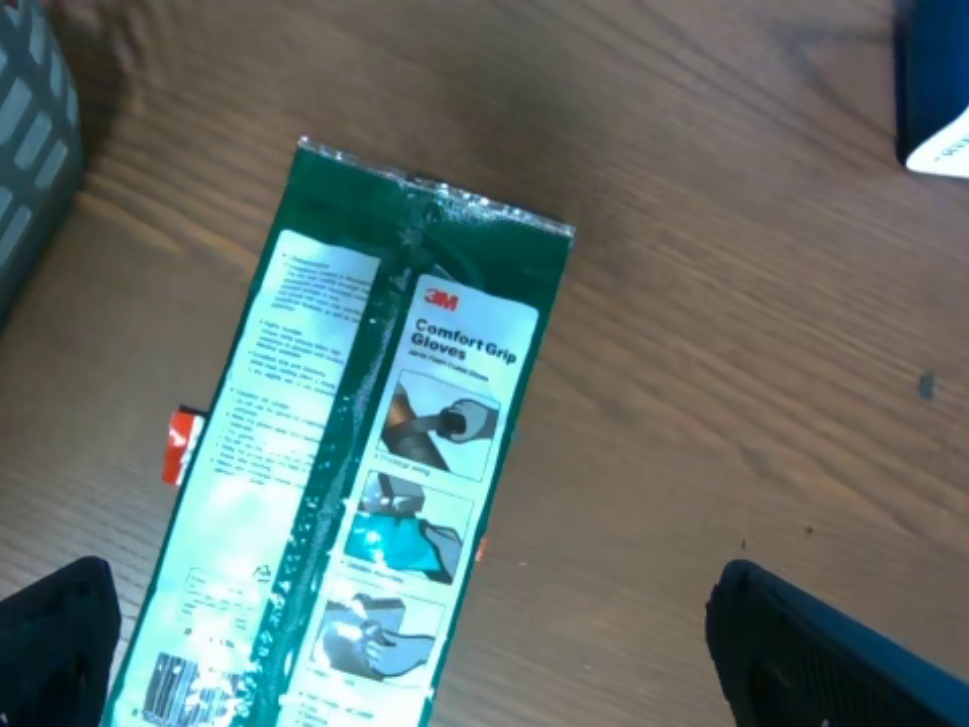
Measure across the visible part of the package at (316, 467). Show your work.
Actual size ≈ 13.3 cm
Edges: (205, 430), (484, 524)
Apparent size = √((484 − 205)² + (524 − 430)²) = 294 px
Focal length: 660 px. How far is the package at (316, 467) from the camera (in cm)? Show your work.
Depth = focal length × actual size / apparent size = 660 × 13.3 / 294 = 29.9 cm
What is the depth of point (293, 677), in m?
0.282
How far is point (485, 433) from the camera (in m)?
0.302
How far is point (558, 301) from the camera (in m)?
0.340
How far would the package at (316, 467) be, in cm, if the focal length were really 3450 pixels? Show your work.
Depth = focal length × actual size / apparent size = 3450 × 13.3 / 294 = 156.1 cm
